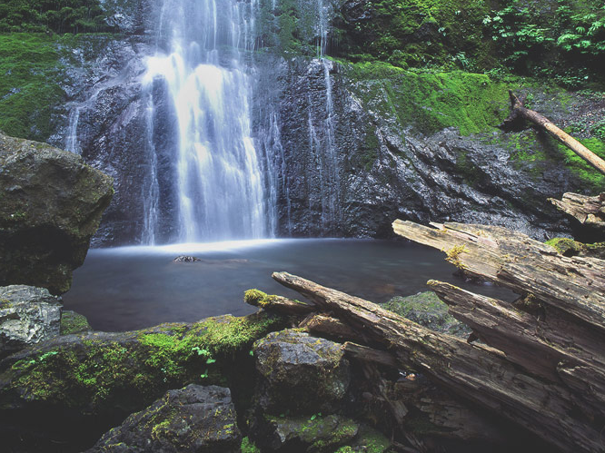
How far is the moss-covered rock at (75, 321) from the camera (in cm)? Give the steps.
Edges: (59, 328), (91, 328)
True size ~ 31.1 cm
Size in pixels = 91 - 59 = 32 px
Focal length ~ 370 px
Depth = focal length * true size / size in pixels = 370 * 31.1 / 32 = 359.6 cm
